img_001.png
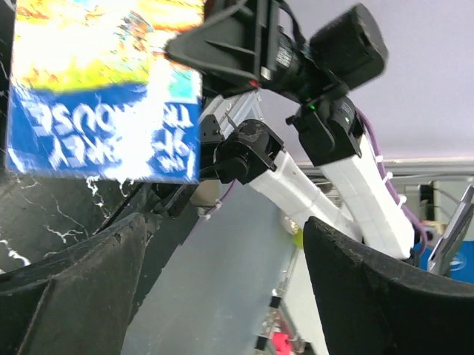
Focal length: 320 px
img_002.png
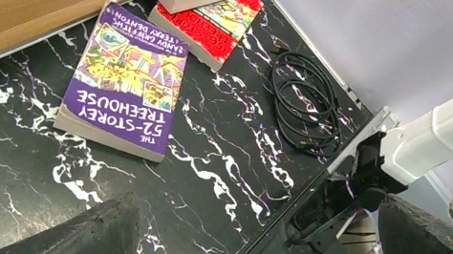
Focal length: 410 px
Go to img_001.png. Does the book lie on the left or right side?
left
